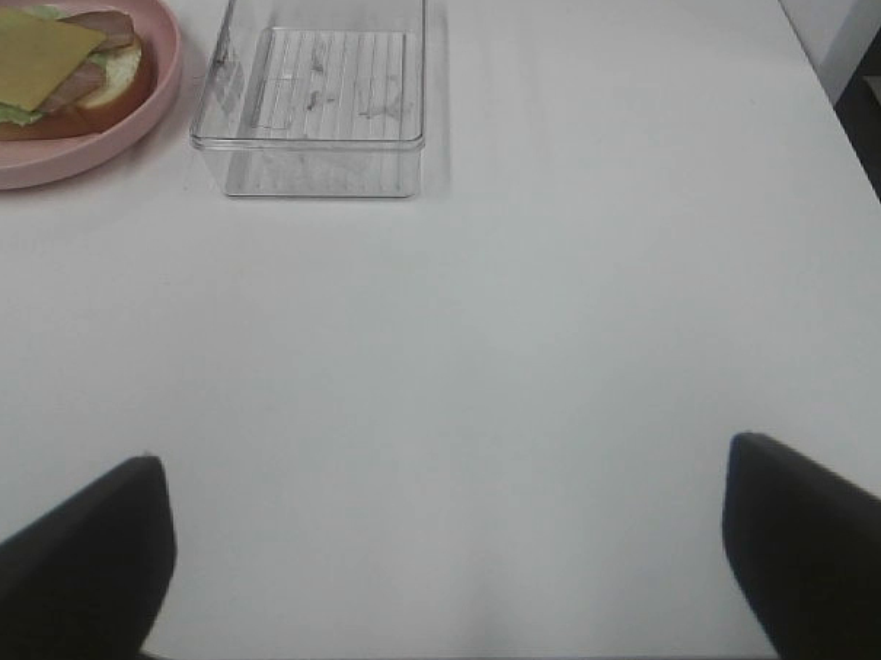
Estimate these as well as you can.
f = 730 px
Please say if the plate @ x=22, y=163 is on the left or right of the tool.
left
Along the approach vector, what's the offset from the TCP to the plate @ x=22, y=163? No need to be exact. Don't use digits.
three hundred twenty-eight millimetres
